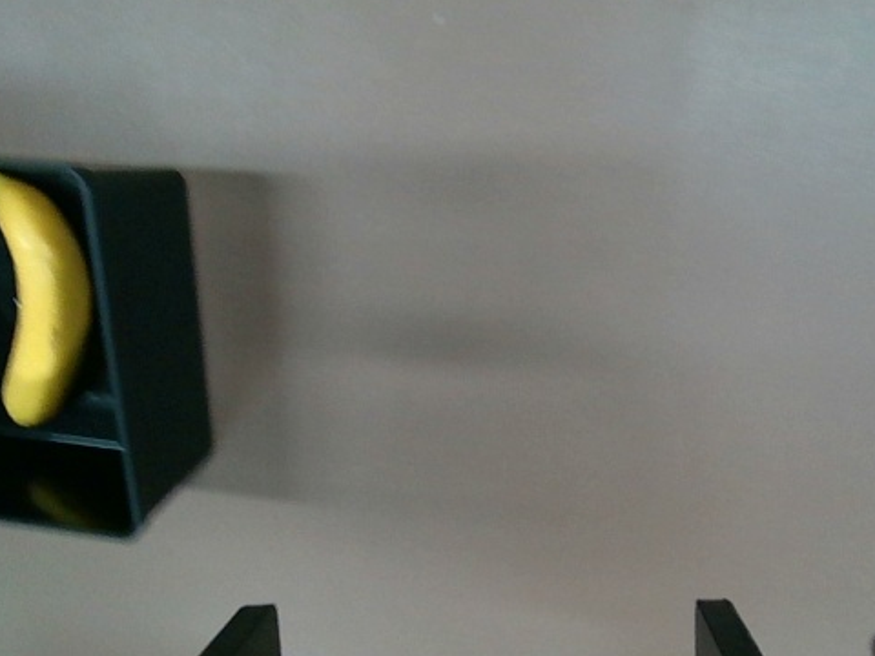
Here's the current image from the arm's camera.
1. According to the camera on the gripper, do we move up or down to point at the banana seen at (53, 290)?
Up.
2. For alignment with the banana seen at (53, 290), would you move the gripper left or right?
Left.
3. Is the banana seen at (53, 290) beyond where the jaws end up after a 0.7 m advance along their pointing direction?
No.
